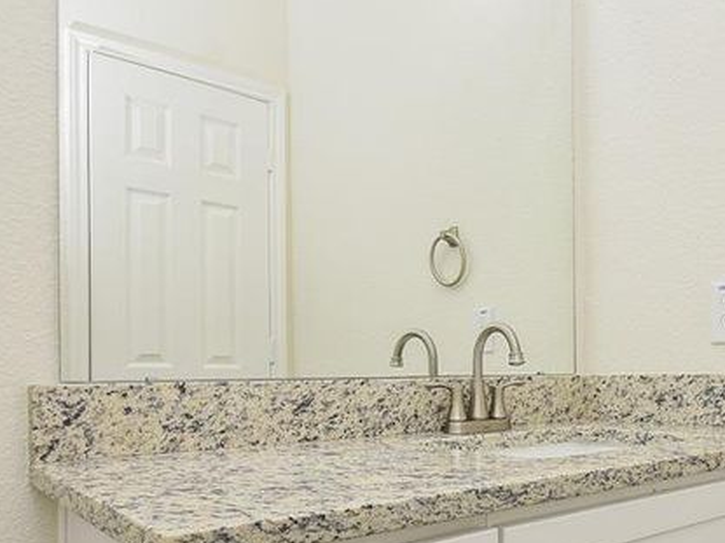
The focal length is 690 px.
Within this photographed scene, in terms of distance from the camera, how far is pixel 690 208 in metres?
1.30

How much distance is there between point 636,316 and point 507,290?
28cm

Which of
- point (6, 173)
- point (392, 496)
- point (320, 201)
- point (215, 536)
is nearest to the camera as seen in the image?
point (215, 536)

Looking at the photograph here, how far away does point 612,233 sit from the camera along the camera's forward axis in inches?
57.4

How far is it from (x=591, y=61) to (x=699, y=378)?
75cm

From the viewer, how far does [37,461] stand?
0.92 meters

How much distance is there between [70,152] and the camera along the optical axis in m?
1.01

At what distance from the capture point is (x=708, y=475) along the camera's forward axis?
883 mm

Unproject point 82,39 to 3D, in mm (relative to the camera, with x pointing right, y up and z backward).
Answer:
(-363, 303, -1036)

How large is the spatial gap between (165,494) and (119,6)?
71 centimetres

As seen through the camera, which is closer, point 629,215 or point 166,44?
point 166,44

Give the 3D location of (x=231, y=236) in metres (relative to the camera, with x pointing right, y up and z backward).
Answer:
(-0.19, 0.05, -1.12)

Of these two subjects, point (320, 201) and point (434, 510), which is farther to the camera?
point (320, 201)

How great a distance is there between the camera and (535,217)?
1.51 m

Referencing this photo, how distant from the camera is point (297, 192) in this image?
120 centimetres

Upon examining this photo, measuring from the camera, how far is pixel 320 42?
4.14 ft

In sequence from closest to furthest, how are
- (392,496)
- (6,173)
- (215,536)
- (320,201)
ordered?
(215,536) → (392,496) → (6,173) → (320,201)

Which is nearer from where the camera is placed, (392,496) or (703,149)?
(392,496)

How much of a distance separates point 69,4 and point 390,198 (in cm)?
57

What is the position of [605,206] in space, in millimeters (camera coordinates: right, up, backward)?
(534, 139, -1481)

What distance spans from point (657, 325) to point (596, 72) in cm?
59

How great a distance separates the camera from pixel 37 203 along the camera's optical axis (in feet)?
3.22

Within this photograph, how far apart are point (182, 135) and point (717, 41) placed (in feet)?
3.23
